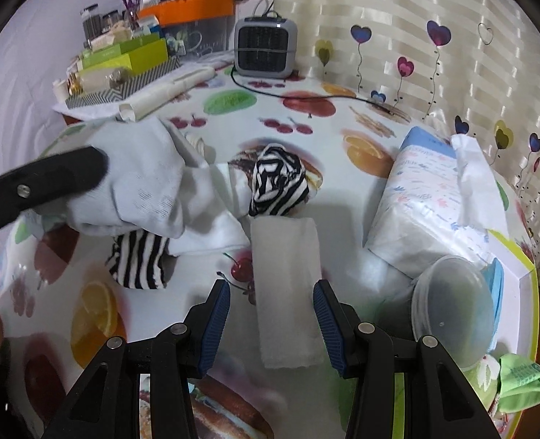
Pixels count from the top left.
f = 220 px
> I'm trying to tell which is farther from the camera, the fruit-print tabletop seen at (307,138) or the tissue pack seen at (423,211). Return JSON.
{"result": "fruit-print tabletop"}
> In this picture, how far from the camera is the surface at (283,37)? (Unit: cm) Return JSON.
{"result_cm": 30.5}
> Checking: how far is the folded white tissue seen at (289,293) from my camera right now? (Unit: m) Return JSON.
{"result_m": 0.129}
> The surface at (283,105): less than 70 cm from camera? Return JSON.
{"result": true}
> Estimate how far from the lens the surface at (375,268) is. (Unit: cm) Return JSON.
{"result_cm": 15.8}
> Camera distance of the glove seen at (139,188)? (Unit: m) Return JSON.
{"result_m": 0.083}
